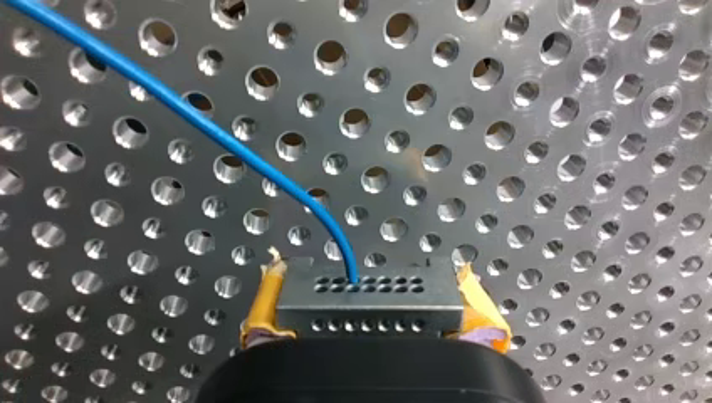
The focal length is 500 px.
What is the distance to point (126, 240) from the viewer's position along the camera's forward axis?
0.527 ft

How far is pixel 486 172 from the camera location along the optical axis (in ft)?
0.532

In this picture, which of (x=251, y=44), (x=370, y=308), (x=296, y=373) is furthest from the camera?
(x=251, y=44)

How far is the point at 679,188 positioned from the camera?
17.4 cm

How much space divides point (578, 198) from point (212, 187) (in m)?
0.120

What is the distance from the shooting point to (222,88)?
140 mm

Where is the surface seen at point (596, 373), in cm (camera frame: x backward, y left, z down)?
(-21.9, -10.3, 6.8)

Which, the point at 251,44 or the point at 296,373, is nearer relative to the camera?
the point at 296,373

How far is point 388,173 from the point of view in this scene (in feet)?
0.523

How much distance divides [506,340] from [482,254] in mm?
67

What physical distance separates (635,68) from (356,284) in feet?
0.349

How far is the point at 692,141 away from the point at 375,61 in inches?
4.28

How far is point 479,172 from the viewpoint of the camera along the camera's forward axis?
0.538ft

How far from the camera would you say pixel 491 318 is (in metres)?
0.113

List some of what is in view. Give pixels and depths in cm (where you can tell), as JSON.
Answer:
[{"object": "dark rectangular connector", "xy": [370, 311], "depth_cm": 11.0}, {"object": "thin blue cable", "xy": [193, 115]}]

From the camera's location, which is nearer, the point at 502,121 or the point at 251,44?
the point at 251,44

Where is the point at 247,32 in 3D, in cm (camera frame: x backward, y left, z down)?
(-13.3, 2.9, -4.8)

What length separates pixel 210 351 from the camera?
0.188 meters
